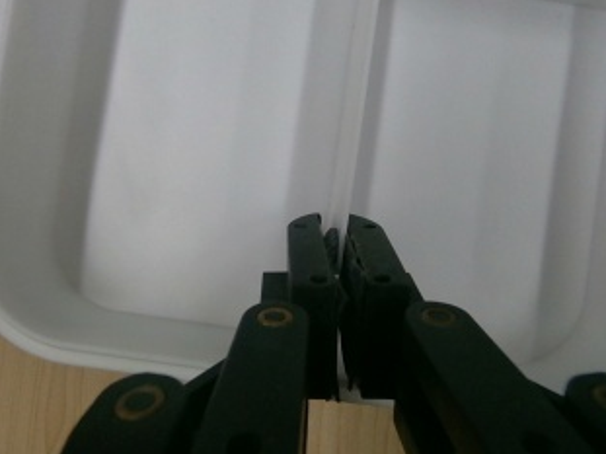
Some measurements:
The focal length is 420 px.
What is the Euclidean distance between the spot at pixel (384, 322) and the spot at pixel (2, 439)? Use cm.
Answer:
27.9 centimeters
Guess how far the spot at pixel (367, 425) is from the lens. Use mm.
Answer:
236 millimeters
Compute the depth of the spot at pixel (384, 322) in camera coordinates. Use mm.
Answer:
80 millimeters
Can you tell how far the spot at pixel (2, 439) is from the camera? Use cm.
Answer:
24.6 centimeters
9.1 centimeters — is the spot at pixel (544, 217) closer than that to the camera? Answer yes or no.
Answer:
No
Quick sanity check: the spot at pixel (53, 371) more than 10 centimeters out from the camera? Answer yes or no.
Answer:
Yes
